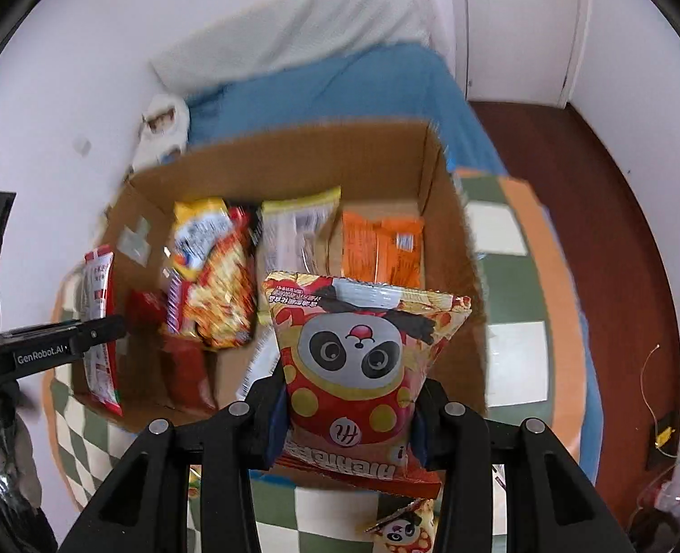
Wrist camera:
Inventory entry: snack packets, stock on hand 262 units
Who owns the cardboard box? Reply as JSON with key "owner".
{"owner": "can't tell from the photo"}
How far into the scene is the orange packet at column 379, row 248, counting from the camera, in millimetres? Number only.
266
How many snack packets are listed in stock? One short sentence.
The entry lists 262 units in stock.
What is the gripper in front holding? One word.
Bag
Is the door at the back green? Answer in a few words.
No, it's white.
